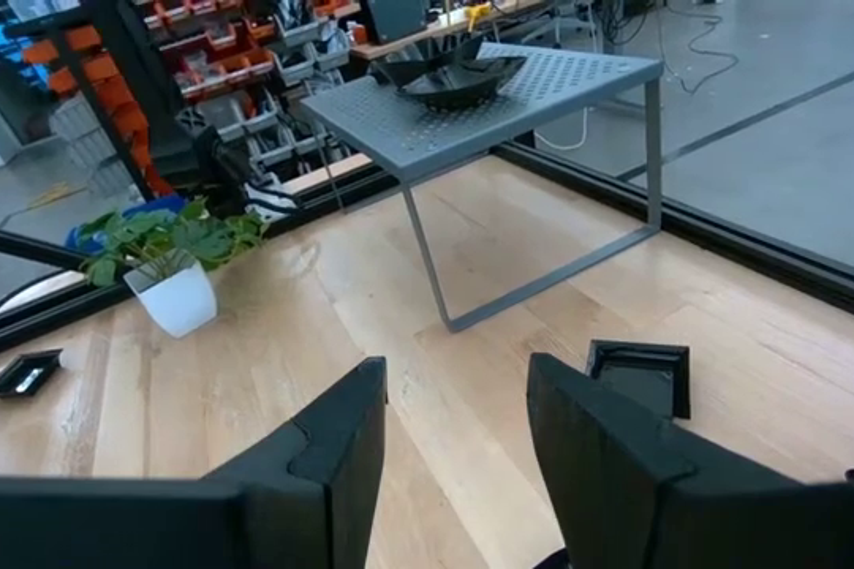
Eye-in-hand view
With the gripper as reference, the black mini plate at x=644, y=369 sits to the right.
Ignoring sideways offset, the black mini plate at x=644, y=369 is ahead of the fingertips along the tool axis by 207 millimetres.
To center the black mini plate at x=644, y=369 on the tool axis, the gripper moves 152 millimetres right and 116 millimetres down.
